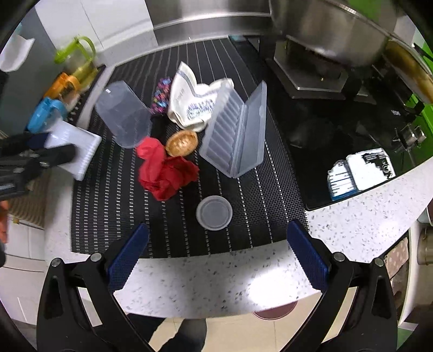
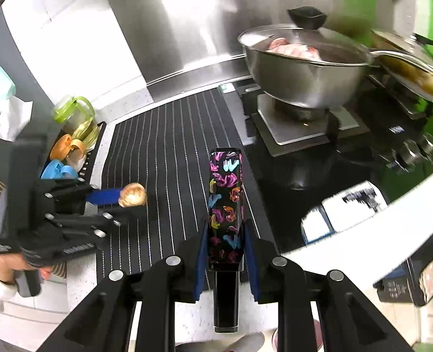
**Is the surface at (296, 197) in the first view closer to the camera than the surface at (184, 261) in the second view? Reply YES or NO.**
NO.

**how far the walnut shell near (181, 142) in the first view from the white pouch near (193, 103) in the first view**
Roughly 5.5 centimetres.

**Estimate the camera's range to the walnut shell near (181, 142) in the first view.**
Roughly 17.5 centimetres.

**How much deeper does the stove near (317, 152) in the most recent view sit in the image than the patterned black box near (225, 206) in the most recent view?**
Roughly 16.9 centimetres.

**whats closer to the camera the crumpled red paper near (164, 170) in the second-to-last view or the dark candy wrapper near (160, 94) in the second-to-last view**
The crumpled red paper.

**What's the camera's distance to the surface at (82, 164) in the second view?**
Roughly 40.8 centimetres.

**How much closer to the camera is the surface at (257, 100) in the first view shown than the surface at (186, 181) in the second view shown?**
14.6 centimetres.

